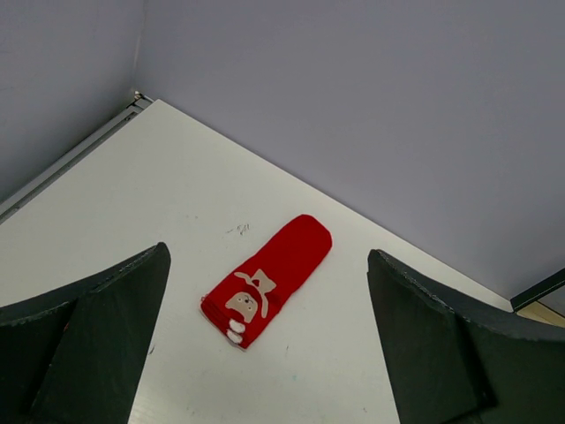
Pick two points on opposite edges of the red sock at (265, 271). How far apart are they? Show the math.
True size: about 7.8 cm
Edge pixels: (251, 257), (289, 296)
Size in the image = sqrt((289 - 251)^2 + (296 - 257)^2) = 54 px
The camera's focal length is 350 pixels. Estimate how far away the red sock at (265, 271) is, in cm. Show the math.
Depth = focal length * true size / size in the image = 350 * 7.8 / 54 = 50.6 cm
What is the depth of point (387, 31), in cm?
46.0
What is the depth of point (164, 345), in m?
0.39
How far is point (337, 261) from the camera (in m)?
0.58
